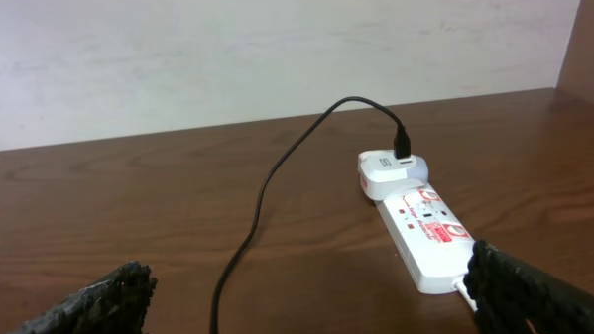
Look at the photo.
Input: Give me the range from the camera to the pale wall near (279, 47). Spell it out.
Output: Fifty-five centimetres
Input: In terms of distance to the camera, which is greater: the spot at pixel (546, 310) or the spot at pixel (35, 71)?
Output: The spot at pixel (35, 71)
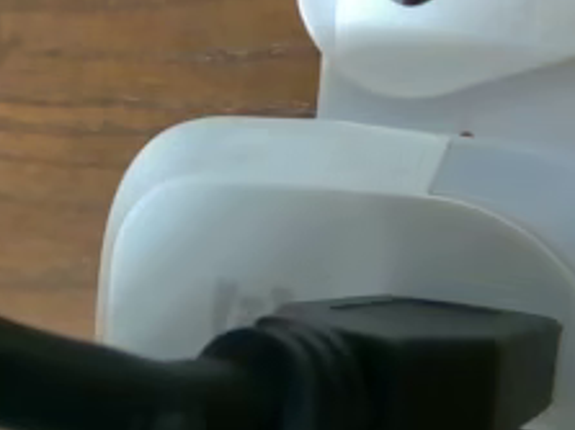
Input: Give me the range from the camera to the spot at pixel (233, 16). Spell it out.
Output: Fifteen centimetres
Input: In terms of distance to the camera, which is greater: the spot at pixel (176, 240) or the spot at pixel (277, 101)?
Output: The spot at pixel (277, 101)
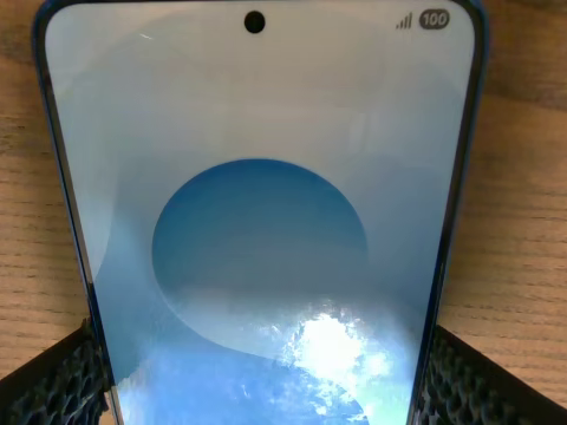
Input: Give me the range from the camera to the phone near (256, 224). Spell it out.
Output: Eight centimetres
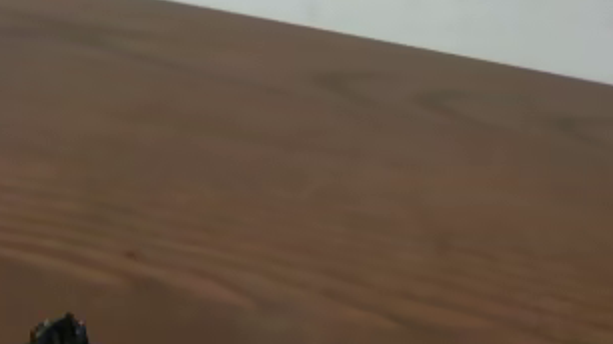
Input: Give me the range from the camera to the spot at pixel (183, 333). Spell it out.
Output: Thirty-one centimetres
